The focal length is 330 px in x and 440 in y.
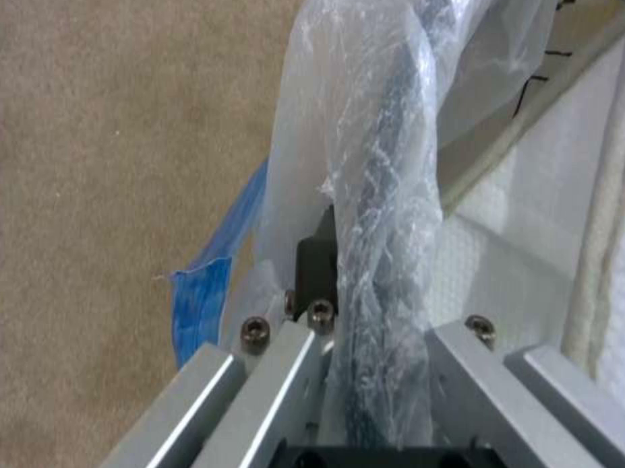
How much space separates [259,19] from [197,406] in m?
0.547

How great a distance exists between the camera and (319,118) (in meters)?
0.146

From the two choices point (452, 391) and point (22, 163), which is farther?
point (22, 163)

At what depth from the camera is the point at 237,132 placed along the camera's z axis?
1.573 feet

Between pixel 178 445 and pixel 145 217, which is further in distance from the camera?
pixel 145 217

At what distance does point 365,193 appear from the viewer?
0.106 meters

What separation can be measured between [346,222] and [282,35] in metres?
0.496

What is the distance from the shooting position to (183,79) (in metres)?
0.473

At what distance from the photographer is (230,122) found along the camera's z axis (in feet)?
1.572

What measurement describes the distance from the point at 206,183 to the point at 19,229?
0.741 feet

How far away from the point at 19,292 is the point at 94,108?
19.6 cm

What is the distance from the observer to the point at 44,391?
38.2cm

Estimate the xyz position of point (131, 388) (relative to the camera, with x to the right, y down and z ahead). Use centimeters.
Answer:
(-22.5, 14.5, 40.6)

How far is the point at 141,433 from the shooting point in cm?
6.6

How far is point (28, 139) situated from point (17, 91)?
5.4 cm

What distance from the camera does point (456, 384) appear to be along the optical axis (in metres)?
0.080

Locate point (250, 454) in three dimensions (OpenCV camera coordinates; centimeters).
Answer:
(-1.2, 3.1, 6.1)

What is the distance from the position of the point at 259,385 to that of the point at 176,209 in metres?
0.409

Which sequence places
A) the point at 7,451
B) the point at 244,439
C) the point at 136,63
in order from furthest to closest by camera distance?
the point at 136,63
the point at 7,451
the point at 244,439

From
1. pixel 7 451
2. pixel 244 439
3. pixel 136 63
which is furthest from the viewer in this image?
pixel 136 63

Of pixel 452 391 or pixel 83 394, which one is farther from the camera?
pixel 83 394

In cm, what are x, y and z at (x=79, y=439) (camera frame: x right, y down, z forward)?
(-27.6, 18.3, 38.3)

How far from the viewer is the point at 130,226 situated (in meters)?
0.429
